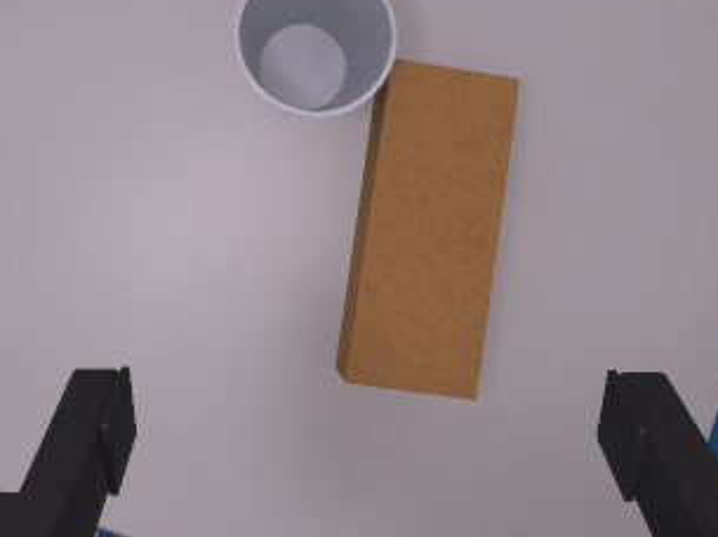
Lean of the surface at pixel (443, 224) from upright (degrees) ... 90
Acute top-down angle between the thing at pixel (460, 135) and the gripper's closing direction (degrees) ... 82
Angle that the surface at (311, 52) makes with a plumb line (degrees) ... 90
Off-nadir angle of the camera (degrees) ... 9
